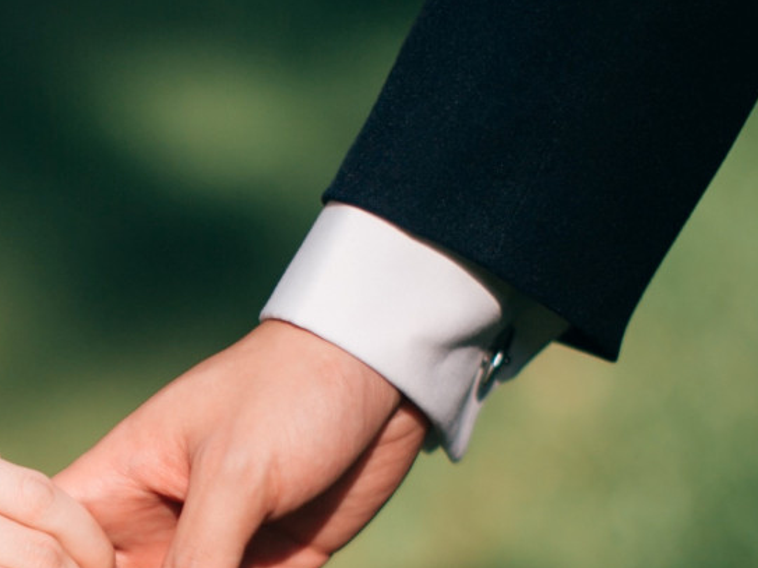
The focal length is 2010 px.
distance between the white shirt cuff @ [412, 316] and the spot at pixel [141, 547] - 120 millimeters
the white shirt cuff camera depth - 588 millimeters
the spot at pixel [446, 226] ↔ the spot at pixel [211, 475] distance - 97 millimeters
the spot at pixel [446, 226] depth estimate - 573 millimeters
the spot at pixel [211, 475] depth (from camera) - 580 millimeters
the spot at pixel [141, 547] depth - 648 millimeters
